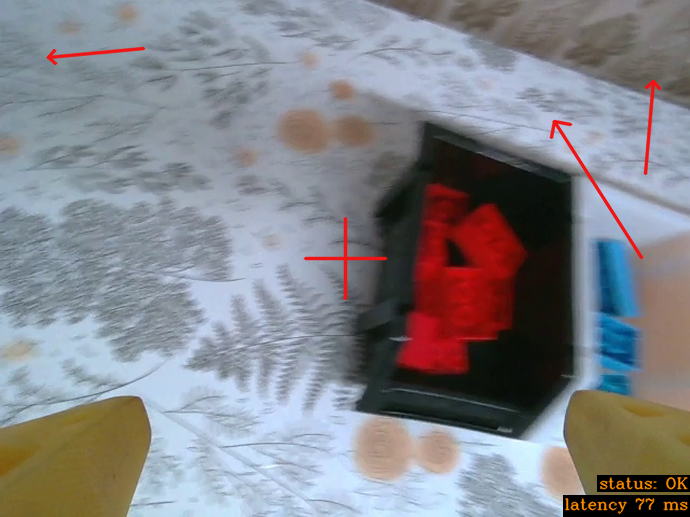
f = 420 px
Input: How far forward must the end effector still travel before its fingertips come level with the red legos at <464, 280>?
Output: About 0.183 m.
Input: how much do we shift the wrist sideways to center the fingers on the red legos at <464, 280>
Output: Maybe 0.076 m to the right.
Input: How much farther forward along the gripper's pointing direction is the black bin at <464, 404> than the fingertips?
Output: 0.124 m in the pointing direction.
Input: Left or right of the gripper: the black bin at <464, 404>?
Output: Right, I think.
